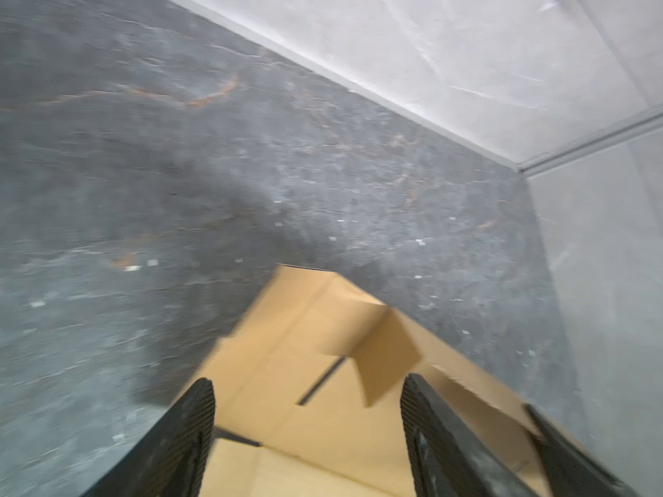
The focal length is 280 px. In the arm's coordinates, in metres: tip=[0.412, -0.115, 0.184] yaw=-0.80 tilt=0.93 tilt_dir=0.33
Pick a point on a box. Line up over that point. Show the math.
Box: pixel (299, 336)
Where the gripper would land: (204, 365)
Offset right in the picture ≈ 0.048 m
Offset up in the picture ≈ 0.020 m
Picture right, in the arm's axes = (cos(yaw), sin(yaw)) = (cos(-0.80), sin(-0.80)) = (0.697, -0.717)
Picture up, in the arm's axes = (-sin(yaw), cos(yaw)) = (0.717, 0.697)
Move = offset right · picture right + offset up · picture up = 0.048 · (0.697, -0.717) + 0.020 · (0.717, 0.697) = (0.048, -0.020) m
Target = tip + move = (0.412, -0.115) + (0.048, -0.020) = (0.460, -0.135) m
Length of the move = √(0.048² + (-0.020)²) = 0.052 m
Lined up already (within 0.02 m)? 0.052 ≥ 0.02, so no
